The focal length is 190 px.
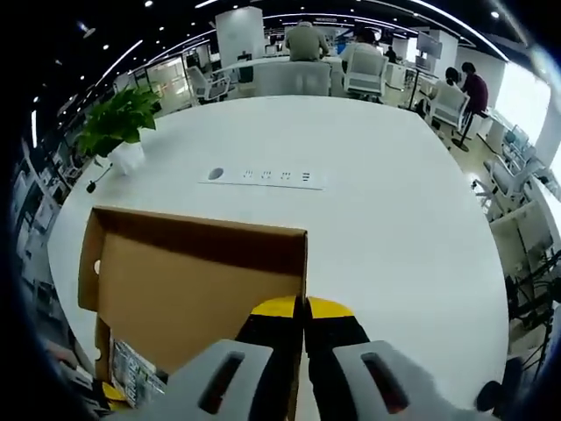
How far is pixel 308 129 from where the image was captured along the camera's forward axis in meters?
0.512

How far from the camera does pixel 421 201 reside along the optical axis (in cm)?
33.0

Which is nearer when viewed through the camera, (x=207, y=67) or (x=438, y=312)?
(x=438, y=312)

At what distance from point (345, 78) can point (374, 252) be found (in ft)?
7.058

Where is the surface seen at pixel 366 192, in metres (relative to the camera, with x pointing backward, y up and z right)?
(-0.348, 0.044, 0.142)

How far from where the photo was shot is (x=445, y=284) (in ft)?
0.724

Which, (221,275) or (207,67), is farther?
(207,67)

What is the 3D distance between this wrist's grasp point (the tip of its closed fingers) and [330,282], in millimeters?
134

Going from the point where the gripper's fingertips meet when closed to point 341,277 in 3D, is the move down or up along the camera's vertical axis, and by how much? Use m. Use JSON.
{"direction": "down", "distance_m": 0.036}

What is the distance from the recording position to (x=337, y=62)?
1.859 m

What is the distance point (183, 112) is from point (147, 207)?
2.498ft

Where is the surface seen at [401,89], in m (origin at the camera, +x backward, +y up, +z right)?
(-3.574, 3.453, 2.896)

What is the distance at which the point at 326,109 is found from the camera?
0.617 meters

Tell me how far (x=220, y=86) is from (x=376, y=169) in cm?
249.9

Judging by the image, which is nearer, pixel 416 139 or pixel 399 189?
pixel 399 189

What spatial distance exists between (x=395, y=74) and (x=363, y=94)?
3310mm

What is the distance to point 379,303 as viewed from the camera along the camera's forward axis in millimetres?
223

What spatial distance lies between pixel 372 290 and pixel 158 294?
0.282m

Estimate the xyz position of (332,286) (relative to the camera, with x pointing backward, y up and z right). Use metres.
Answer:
(-0.245, -0.102, 0.053)

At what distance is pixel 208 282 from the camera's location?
0.557 ft

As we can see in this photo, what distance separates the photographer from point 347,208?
0.327 m

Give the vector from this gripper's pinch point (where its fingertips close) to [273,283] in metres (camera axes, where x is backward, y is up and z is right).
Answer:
(-0.043, -0.012, -0.032)

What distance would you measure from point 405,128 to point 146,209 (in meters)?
0.854

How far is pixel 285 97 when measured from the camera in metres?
0.724

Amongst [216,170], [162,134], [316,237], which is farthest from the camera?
[162,134]

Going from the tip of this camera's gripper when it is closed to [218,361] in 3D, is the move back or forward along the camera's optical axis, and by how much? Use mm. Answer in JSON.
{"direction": "back", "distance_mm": 81}

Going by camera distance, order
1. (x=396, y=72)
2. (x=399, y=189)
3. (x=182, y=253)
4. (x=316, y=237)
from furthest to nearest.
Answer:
1. (x=396, y=72)
2. (x=399, y=189)
3. (x=316, y=237)
4. (x=182, y=253)
